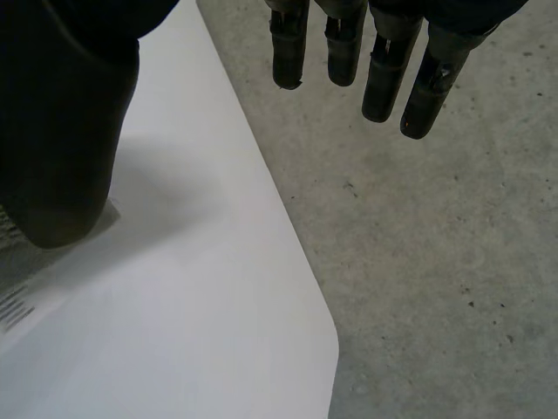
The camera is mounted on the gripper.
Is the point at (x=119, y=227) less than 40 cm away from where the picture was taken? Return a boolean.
true
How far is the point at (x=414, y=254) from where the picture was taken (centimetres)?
Estimated at 51 cm.
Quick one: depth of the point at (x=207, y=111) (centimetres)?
I'd estimate 41 cm.
